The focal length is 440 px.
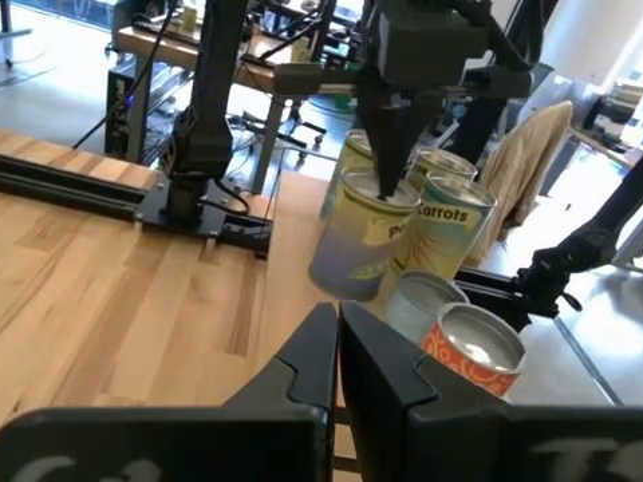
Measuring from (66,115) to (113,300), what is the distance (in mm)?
2866

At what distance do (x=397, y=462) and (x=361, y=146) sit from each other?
15.48 inches

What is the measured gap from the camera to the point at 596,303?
2.855 metres

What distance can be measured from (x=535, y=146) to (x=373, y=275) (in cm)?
191.9

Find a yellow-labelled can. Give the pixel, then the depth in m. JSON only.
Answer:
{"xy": [362, 241], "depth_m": 0.363}

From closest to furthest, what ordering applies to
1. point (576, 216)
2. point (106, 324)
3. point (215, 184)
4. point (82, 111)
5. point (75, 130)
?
point (106, 324) < point (215, 184) < point (75, 130) < point (82, 111) < point (576, 216)

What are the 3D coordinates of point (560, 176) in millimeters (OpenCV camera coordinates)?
(2138, -582, 4010)

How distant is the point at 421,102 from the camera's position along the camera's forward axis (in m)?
0.314

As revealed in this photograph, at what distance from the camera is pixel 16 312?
0.435 m

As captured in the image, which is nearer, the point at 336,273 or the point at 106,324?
the point at 336,273

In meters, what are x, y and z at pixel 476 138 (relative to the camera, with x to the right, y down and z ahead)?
(0.204, -0.136, 0.588)

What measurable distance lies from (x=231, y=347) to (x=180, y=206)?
24.7 cm

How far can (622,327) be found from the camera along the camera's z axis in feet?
8.835

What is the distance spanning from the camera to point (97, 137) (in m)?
2.604

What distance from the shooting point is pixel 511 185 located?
81.05 inches

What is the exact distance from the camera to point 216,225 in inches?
25.52

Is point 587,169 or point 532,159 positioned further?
point 587,169

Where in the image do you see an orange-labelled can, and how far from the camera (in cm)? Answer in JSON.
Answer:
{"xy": [473, 351], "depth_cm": 29.2}

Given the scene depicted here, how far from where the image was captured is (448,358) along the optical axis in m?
0.283
